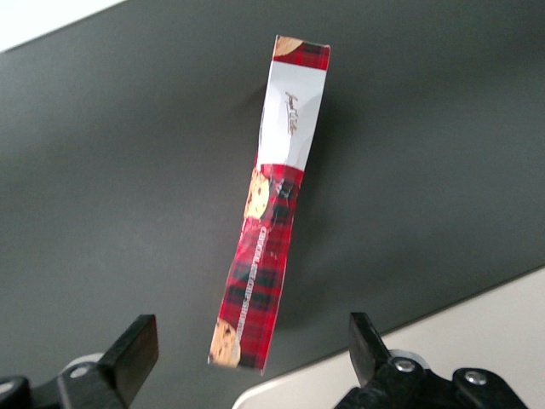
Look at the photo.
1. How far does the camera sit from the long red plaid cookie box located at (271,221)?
22.2 cm
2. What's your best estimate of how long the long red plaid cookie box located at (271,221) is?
23.1 cm
